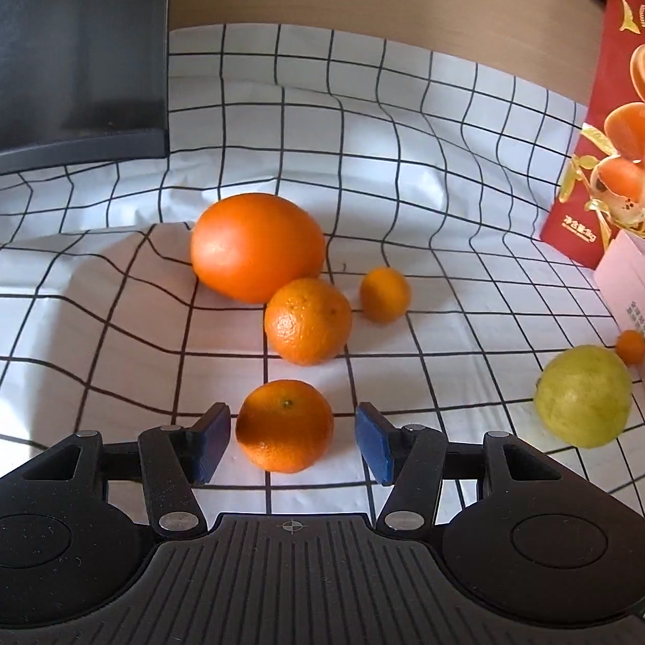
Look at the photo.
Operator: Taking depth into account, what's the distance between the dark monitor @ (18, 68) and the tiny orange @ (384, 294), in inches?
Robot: The dark monitor @ (18, 68) and the tiny orange @ (384, 294) sit about 10.8 in from each other.
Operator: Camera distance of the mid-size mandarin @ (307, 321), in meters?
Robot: The mid-size mandarin @ (307, 321) has a depth from the camera of 0.189 m.
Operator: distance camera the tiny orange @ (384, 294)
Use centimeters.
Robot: The estimated depth of the tiny orange @ (384, 294) from the camera is 22.6 cm.
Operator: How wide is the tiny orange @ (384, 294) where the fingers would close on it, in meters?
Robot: Measured across, the tiny orange @ (384, 294) comes to 0.033 m.
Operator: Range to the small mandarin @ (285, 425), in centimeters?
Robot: The estimated depth of the small mandarin @ (285, 425) from the camera is 15.0 cm.
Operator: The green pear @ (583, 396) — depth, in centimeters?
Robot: The z-distance from the camera to the green pear @ (583, 396) is 15.4 cm.
